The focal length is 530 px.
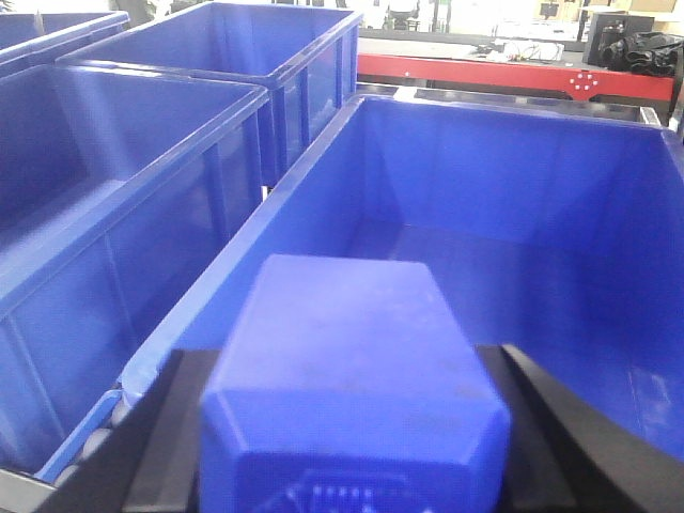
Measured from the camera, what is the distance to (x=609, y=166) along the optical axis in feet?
1.817

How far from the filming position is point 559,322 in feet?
1.690

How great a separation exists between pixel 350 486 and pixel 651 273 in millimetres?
492

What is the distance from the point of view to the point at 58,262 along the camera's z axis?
1.215 ft

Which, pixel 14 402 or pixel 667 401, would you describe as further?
pixel 667 401

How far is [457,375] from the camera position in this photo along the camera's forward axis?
0.245ft

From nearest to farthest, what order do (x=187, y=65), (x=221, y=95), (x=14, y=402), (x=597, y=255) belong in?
(x=14, y=402) → (x=597, y=255) → (x=221, y=95) → (x=187, y=65)

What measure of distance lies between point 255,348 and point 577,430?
4.9cm

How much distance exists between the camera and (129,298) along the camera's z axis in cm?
45.6

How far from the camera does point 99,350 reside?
0.433 meters

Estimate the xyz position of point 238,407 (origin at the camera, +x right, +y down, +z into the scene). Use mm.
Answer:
(-13, 22, 67)

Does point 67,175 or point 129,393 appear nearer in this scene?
point 129,393

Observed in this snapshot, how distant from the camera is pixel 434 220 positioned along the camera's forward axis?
2.122 feet

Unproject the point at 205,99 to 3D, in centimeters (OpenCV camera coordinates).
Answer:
(-17.7, -17.8, 69.1)

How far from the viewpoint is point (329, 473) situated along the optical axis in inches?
2.46

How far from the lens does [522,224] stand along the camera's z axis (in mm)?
615

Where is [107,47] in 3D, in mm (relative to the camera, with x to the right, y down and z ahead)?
(-357, -288, 811)

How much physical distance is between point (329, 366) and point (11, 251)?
0.685 m

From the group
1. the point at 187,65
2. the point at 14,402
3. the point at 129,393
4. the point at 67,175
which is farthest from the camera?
the point at 187,65

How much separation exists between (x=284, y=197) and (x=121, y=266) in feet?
0.488

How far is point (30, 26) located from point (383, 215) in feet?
2.394

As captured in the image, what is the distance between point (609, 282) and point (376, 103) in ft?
1.053

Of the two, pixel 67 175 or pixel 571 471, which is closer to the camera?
pixel 571 471
